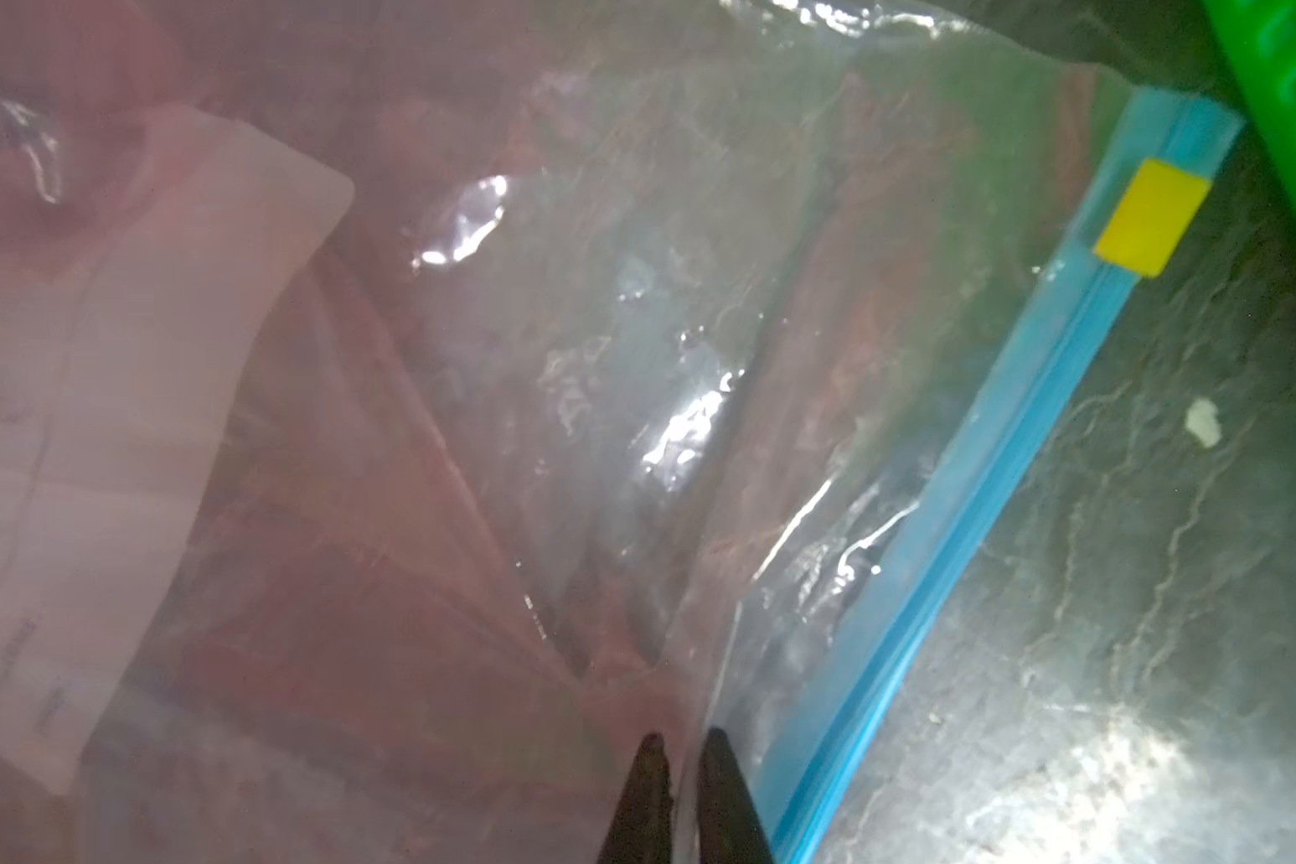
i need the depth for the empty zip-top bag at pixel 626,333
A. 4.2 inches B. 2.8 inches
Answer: A
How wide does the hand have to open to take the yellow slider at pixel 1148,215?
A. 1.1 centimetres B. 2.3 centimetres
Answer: A
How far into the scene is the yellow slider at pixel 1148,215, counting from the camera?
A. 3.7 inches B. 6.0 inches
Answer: A
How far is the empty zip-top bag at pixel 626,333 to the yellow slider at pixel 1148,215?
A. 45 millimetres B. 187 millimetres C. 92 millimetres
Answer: C
